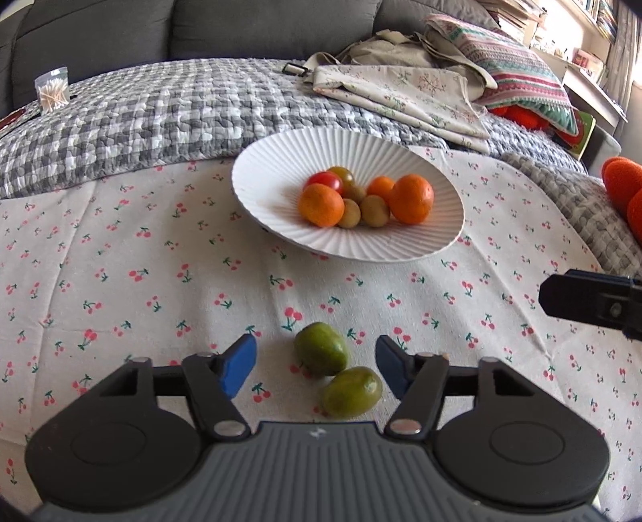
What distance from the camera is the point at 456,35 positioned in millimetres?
502

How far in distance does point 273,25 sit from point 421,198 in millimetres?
703

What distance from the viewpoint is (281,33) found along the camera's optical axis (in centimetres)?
59.9

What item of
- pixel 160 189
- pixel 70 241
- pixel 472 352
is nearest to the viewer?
pixel 472 352

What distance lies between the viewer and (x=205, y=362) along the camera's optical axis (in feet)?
0.303

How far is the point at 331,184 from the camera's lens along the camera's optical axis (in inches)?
10.16

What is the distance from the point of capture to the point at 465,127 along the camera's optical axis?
410 mm

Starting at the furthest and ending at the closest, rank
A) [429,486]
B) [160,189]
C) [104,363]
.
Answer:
[160,189] → [104,363] → [429,486]

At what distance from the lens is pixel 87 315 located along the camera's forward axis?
0.579 ft

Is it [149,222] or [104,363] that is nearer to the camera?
[104,363]

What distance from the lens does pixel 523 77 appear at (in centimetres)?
44.9

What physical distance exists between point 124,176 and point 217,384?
0.320 meters

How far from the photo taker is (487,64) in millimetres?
469

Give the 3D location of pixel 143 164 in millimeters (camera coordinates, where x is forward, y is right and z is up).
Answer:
(291, -202, 123)

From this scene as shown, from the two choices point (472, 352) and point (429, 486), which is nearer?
point (429, 486)

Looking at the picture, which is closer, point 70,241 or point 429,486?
point 429,486

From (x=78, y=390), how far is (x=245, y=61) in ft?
2.448

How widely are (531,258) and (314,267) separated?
0.820 feet

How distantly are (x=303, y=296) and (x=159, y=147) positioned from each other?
0.252 metres

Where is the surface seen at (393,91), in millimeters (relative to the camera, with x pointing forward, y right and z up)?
(471, 142, 329)

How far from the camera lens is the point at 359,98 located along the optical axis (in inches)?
14.86

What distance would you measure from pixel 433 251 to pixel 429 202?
55 mm

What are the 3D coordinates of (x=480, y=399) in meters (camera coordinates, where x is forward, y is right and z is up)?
(0.067, 0.044, -0.035)
